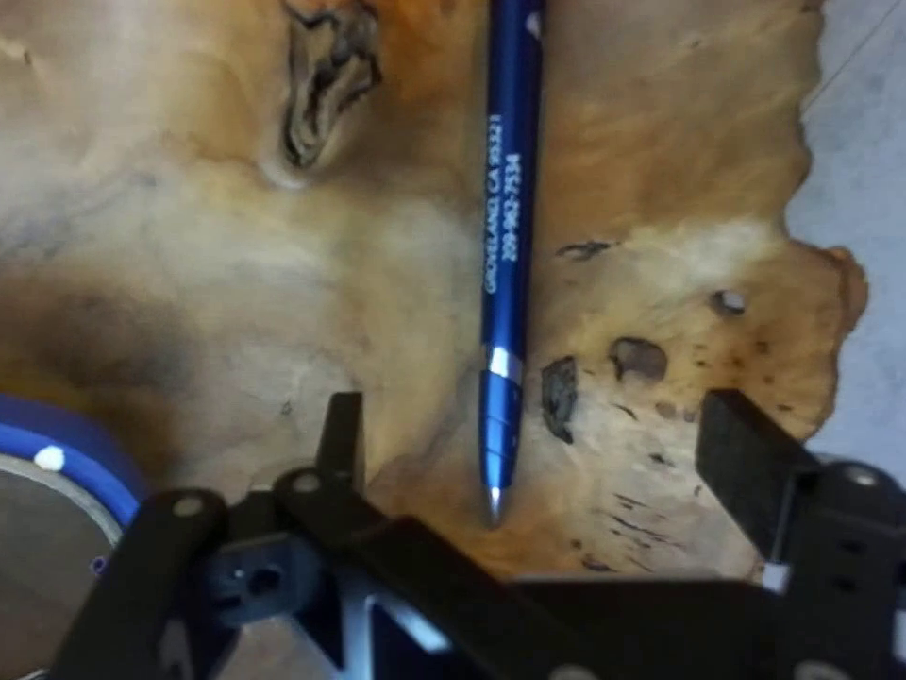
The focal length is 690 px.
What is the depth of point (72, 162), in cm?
14.8
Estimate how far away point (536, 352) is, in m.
0.174
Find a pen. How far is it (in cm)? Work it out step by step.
Pixel: (504, 322)
Opposite edges: (484, 262), (529, 263)
Size in pixels = sqrt((529 - 484)^2 + (263 - 262)^2) = 45 px
Physical size: about 1.0 cm
Distance from the camera = focal length * physical size / size in pixels = 690 * 1.0 / 45 = 15.3 cm
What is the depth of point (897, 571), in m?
0.088
